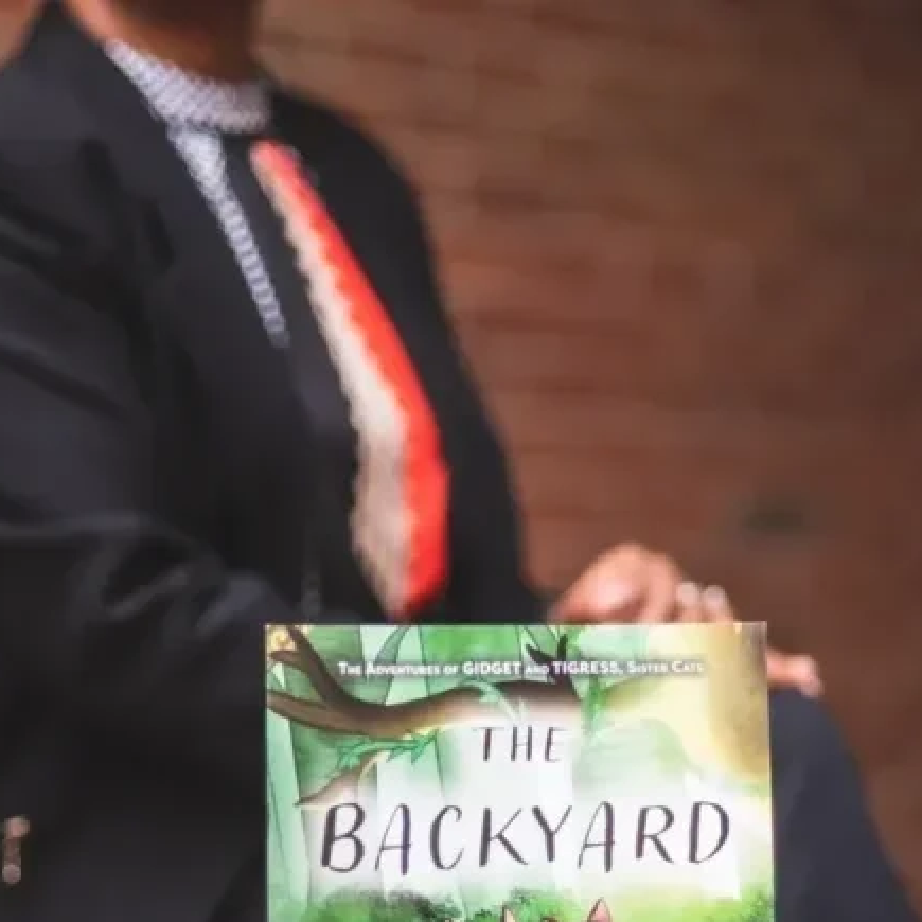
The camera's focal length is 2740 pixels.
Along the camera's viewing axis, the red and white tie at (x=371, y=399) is 2127 mm out.
